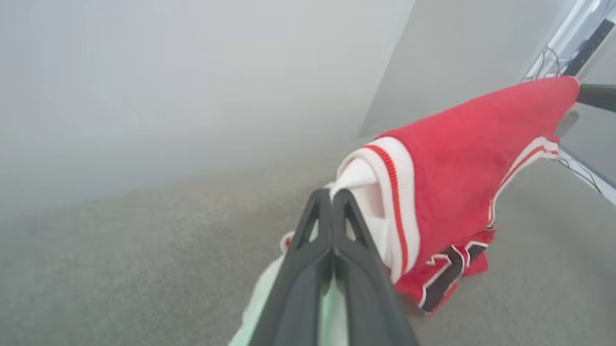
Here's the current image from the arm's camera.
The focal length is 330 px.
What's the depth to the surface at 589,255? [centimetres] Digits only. 36.8
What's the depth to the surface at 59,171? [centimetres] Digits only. 40.0
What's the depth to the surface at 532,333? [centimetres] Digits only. 27.9
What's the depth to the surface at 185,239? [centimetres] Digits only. 28.3
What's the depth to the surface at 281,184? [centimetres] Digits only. 35.0
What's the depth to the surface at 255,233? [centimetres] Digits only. 29.7
